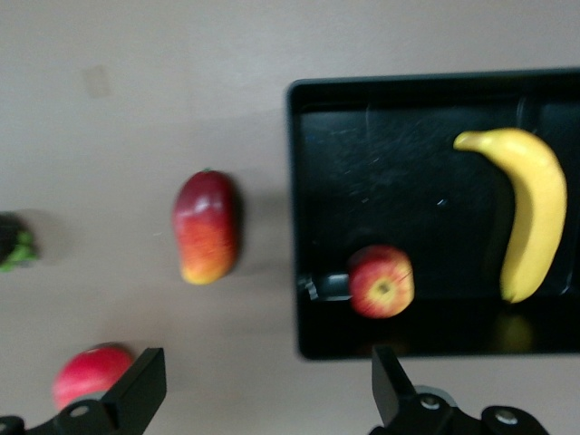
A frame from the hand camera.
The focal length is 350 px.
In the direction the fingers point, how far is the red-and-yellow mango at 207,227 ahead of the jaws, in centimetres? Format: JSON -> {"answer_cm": 17.5}
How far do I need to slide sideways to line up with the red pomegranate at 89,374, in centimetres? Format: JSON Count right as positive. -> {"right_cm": -21.4}
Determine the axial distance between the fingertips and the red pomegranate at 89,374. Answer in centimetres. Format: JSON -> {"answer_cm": 20.8}
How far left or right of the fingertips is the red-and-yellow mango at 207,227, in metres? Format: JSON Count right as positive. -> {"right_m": -0.072}
